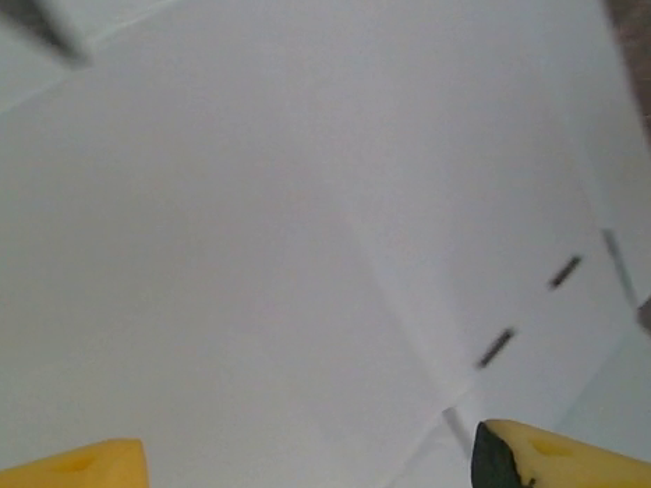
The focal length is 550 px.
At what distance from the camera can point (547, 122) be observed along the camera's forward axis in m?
0.21

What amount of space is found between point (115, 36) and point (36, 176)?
38mm

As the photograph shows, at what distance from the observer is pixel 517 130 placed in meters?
0.20

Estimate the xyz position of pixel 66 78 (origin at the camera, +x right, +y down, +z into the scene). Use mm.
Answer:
(-60, -38, 123)

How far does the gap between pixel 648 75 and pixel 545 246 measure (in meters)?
0.10

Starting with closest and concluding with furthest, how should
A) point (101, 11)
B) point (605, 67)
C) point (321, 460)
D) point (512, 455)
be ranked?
point (512, 455) → point (101, 11) → point (321, 460) → point (605, 67)

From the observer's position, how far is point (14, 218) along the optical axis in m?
0.12

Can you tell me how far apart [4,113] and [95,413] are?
0.238 ft

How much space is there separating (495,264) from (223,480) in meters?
0.12

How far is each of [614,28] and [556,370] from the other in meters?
0.14

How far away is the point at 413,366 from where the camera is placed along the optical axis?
0.18m

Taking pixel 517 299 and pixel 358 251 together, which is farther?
pixel 517 299

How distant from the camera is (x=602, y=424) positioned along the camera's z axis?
0.772 feet

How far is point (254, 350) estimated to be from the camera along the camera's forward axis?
0.15 meters

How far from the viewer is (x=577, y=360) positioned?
8.84 inches

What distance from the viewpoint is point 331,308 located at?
163mm

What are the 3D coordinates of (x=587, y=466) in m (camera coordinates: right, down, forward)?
(0.035, 0.030, 0.074)

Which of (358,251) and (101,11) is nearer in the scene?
(101,11)

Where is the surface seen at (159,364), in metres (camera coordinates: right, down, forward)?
(-0.042, 0.031, 0.137)

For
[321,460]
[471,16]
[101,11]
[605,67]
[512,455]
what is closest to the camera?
[512,455]

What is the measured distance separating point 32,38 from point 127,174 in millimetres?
36

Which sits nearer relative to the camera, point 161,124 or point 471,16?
point 161,124

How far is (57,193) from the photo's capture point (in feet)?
0.41
